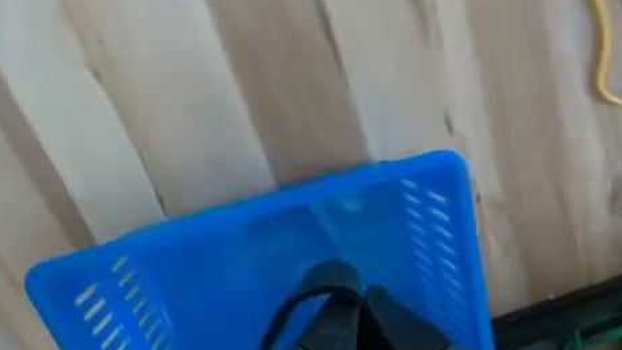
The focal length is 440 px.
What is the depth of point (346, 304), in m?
0.091
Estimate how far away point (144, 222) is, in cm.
20.1
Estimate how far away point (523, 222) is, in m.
0.215
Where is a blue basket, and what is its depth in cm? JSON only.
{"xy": [157, 303], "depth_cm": 21.2}
